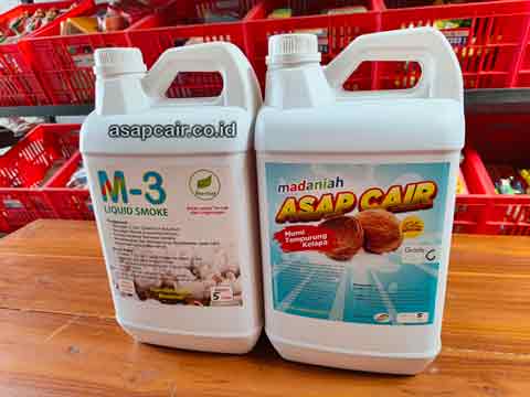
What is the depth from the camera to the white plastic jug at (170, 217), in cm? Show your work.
Edge pixels: (172, 48), (174, 348)
Real span across the line of sight ≈ 33.4 cm
Apparent span = sqrt((174 - 172)^2 + (348 - 48)^2) = 300 px
Focal length ≈ 350 px
Depth = focal length * real span / apparent span = 350 * 33.4 / 300 = 39.0 cm
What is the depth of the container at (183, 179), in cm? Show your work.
Edge pixels: (173, 48), (175, 348)
Real span across the line of sight ≈ 33.4 cm
Apparent span = sqrt((175 - 173)^2 + (348 - 48)^2) = 300 px
Depth = focal length * real span / apparent span = 350 * 33.4 / 300 = 39.0 cm
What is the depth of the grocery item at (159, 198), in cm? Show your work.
Edge pixels: (173, 48), (175, 348)
Real span across the line of sight ≈ 33.4 cm
Apparent span = sqrt((175 - 173)^2 + (348 - 48)^2) = 300 px
Depth = focal length * real span / apparent span = 350 * 33.4 / 300 = 39.0 cm
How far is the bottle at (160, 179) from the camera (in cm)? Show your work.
Edge pixels: (172, 48), (174, 348)
Real span across the line of sight ≈ 33.4 cm
Apparent span = sqrt((174 - 172)^2 + (348 - 48)^2) = 300 px
Depth = focal length * real span / apparent span = 350 * 33.4 / 300 = 39.0 cm
